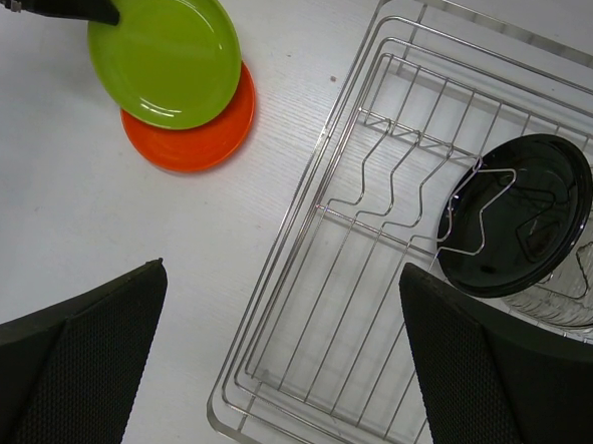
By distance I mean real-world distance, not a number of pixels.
Please give distance of pixel (320, 3) from pixel (178, 273).
=> Roughly 33.9 cm in a straight line.
Camera distance of the dish rack near (318, 312)?
=> Close to 42.9 cm.
What's the distance to the black plate near (519, 216) from the camera position?
=> Approximately 32.4 cm.
What's the camera's distance to pixel (79, 149)?
=> That's 45.6 cm.
